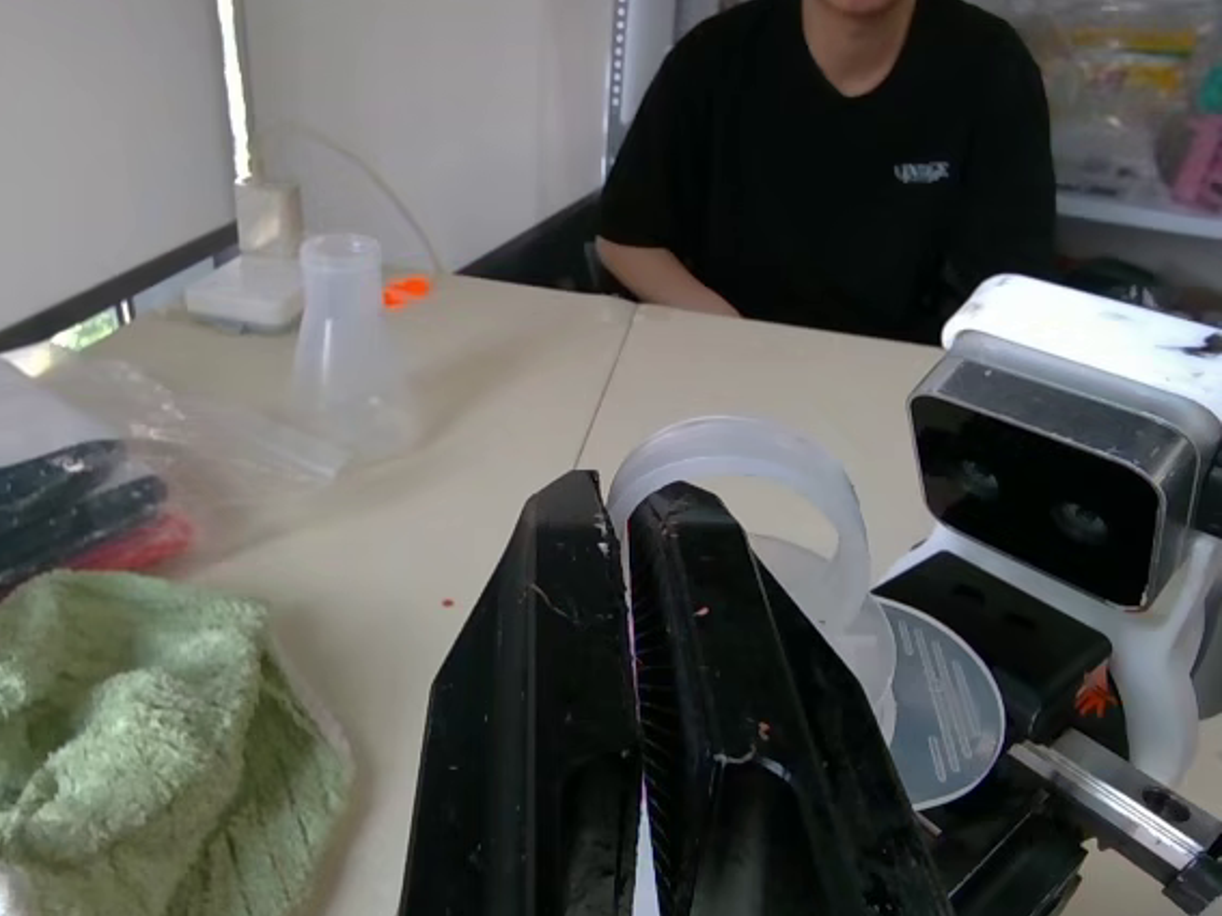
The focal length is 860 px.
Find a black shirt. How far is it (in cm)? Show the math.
Position in the image: (835, 121)
Opposite edges: (632, 127), (1052, 179)
Size in the image = √((1052 - 632)² + (179 - 127)²) = 423 px
True size ≈ 48.0 cm
Distance from the camera = focal length · true size / size in the image = 860 · 48.0 / 423 = 97.6 cm
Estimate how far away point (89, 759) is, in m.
0.271
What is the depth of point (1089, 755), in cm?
14.2
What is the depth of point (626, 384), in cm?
64.4
